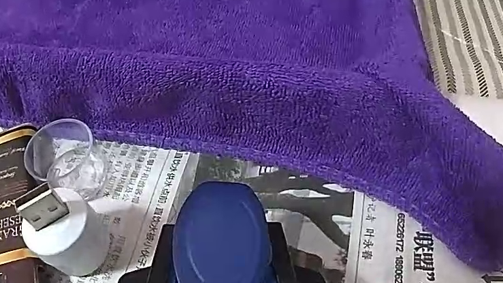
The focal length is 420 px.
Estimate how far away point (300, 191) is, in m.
0.138
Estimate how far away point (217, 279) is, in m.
0.091
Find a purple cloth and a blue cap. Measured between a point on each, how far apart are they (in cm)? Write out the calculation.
Purple cloth: at (150, 18), depth: about 20.6 cm
Blue cap: at (221, 234), depth: about 9.9 cm
Difference across the image: about 8.9 cm
Depth difference = 20.6 - 9.9 = 10.7 cm
Distance = sqrt(difference across the image^2 + depth difference^2) = sqrt(8.9^2 + 10.7^2) = 13.9 cm
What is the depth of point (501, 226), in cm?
10.0
